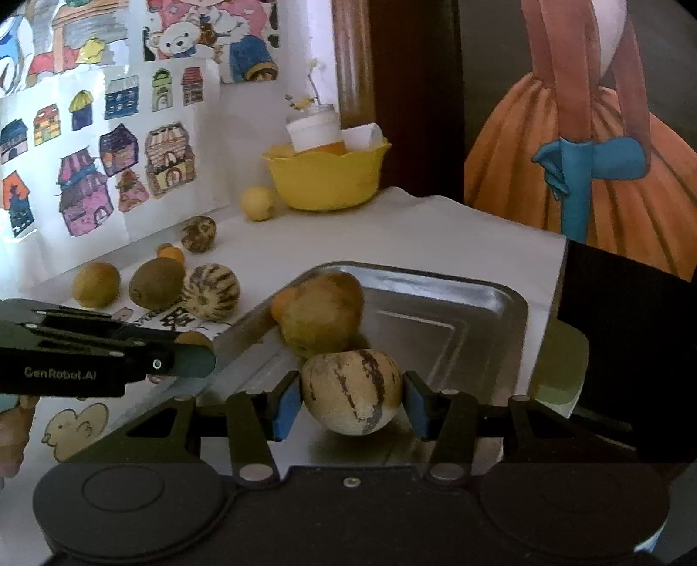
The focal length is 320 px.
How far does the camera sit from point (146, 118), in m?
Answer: Along the camera's viewing axis, point (146, 118) is 0.338 metres out.
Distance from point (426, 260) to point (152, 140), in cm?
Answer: Between point (152, 140) and point (426, 260), the distance is 40.6 centimetres.
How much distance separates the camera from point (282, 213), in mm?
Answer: Point (282, 213) has a depth from the camera of 511 millimetres.
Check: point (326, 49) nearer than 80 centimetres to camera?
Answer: Yes.
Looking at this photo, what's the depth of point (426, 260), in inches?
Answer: From the viewpoint of this photo, point (426, 260) is 13.6 inches away.
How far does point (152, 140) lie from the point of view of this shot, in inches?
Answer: Seen from the camera, point (152, 140) lies at a depth of 14.2 inches.
